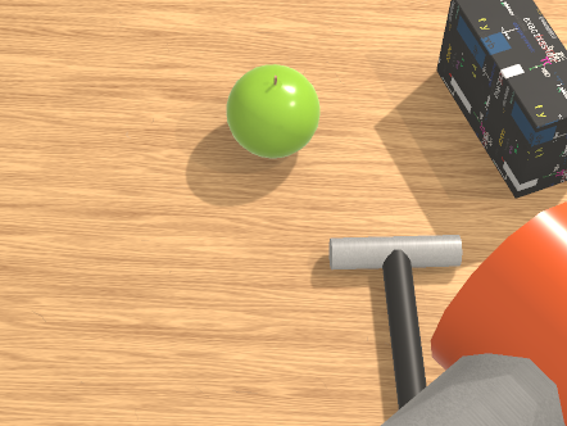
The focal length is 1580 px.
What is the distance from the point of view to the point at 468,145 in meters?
1.423

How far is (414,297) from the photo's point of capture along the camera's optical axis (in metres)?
1.307

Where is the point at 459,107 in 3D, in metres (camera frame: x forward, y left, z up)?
(1.444, -0.161, 0.096)

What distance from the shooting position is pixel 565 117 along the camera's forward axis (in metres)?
1.314

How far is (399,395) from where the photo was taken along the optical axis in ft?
4.117

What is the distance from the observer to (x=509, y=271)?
1.996ft

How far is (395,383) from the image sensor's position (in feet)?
4.155

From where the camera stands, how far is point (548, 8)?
152.1 centimetres

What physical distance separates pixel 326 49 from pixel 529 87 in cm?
22.8

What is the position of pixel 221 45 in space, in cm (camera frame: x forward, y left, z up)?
(147.4, 5.8, 15.5)

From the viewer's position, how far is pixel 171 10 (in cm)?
149.5

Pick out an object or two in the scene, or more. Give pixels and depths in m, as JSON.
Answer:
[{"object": "box", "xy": [517, 86], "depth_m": 1.330}]
